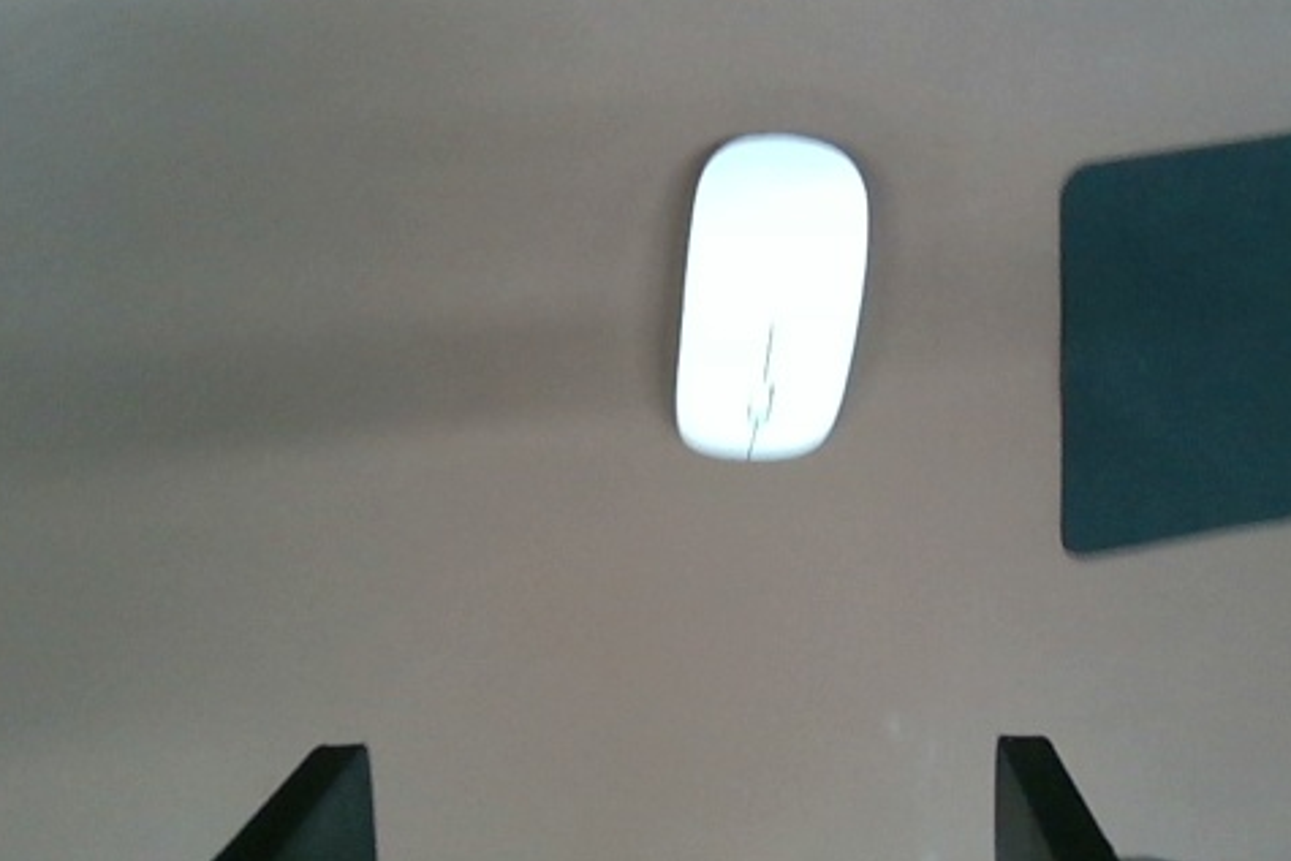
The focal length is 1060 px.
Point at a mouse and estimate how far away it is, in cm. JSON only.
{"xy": [781, 199], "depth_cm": 33.9}
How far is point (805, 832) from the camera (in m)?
0.47
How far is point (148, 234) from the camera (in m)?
0.33
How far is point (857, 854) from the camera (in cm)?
47.7
